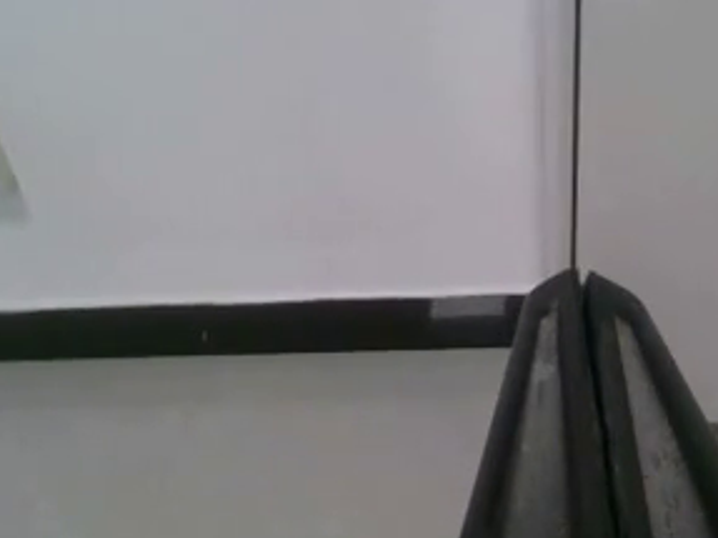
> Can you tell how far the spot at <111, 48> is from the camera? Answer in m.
0.665 m.
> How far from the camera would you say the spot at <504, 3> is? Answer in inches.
23.7 in.
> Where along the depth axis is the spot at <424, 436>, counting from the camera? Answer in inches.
27.1 in.
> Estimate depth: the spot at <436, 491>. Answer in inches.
25.5 in.
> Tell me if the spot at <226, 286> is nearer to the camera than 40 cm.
No.
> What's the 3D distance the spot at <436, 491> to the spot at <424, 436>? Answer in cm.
5.7 cm.
